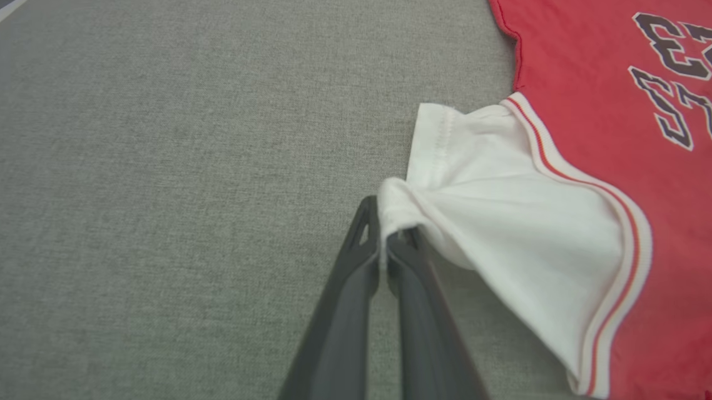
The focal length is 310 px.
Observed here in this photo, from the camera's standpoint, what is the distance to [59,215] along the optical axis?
139mm

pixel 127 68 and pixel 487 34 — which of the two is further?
pixel 487 34

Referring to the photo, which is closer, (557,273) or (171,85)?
(557,273)

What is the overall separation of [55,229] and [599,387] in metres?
0.239

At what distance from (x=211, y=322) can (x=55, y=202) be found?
9.6 cm

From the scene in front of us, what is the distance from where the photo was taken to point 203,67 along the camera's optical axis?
0.589ft

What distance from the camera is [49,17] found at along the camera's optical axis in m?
0.212

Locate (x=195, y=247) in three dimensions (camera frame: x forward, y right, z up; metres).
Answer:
(0.136, -0.069, -0.020)

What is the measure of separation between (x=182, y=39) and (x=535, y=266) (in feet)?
0.773

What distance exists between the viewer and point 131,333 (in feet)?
0.403

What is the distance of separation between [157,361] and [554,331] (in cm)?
15.4

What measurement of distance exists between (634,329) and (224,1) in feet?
0.988

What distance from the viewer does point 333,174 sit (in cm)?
15.0

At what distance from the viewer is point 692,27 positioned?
22.5cm

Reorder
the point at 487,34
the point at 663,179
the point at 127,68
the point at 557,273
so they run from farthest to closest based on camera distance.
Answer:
the point at 487,34
the point at 127,68
the point at 663,179
the point at 557,273

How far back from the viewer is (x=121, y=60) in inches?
7.17

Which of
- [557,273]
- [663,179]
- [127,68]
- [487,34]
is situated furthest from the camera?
[487,34]

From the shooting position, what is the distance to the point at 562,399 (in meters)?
0.119

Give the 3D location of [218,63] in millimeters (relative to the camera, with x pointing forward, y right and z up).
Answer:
(181, -83, 82)

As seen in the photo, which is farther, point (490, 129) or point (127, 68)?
point (127, 68)

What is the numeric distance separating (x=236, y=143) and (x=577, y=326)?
0.568ft

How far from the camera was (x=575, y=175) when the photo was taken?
146mm

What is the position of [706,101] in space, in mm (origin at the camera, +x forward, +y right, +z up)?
(182, 239, 67)
